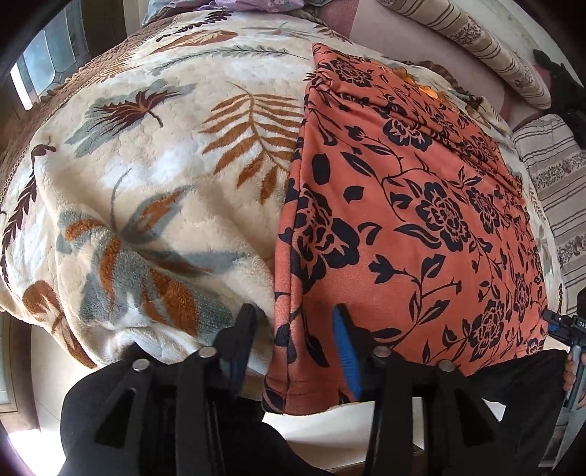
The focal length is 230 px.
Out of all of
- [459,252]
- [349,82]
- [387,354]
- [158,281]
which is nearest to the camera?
[387,354]

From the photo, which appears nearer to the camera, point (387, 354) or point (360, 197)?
point (387, 354)

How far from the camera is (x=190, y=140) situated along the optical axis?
0.477 ft

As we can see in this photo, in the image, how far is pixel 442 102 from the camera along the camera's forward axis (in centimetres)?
31.2

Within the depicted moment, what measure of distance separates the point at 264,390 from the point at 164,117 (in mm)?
229

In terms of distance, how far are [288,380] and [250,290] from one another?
0.05m

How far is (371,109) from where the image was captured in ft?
0.62

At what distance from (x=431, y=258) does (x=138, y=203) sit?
218mm

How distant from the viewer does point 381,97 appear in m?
0.23

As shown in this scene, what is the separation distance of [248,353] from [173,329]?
6.0 cm

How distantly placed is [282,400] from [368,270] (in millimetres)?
96

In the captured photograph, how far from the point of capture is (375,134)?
0.646 ft

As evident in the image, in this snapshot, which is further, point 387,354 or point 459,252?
point 459,252

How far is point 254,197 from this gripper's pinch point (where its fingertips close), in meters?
0.07

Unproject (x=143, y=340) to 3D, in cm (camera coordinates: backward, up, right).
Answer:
(-12.2, -6.2, -10.3)

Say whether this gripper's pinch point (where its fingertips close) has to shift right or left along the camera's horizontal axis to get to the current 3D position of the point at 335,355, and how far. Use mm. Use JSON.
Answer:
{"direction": "right", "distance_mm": 26}

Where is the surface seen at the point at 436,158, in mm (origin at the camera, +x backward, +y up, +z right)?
(-204, 107, 165)

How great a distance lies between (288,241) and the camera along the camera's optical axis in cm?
12.6

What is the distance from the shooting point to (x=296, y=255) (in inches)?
4.83

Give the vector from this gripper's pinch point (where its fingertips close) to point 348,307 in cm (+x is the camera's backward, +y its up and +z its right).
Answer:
(0.0, 0.1, 3.5)

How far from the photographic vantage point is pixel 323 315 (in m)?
0.13

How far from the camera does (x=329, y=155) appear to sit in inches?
6.46

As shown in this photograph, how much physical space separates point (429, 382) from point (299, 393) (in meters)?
0.07

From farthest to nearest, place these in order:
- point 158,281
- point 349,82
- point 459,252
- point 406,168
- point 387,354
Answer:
point 349,82 → point 406,168 → point 459,252 → point 158,281 → point 387,354

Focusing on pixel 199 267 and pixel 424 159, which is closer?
pixel 199 267

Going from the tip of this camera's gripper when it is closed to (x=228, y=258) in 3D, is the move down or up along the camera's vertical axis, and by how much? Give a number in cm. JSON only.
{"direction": "up", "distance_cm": 3.1}

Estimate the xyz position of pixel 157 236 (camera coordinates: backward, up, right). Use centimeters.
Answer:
(-11.6, 0.9, -8.0)
